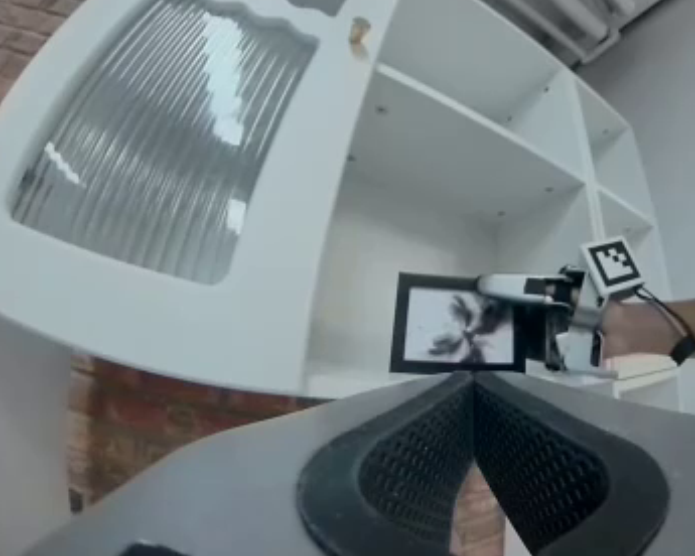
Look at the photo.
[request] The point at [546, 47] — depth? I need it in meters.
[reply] roughly 0.997 meters
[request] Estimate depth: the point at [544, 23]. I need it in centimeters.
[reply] roughly 76.1 centimeters
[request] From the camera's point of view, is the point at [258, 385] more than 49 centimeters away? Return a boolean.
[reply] false
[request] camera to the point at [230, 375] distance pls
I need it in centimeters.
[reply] roughly 20.8 centimeters
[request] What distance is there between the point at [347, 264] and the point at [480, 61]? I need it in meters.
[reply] roughly 0.518 meters
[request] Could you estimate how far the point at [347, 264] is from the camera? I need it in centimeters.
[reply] roughly 50.9 centimeters
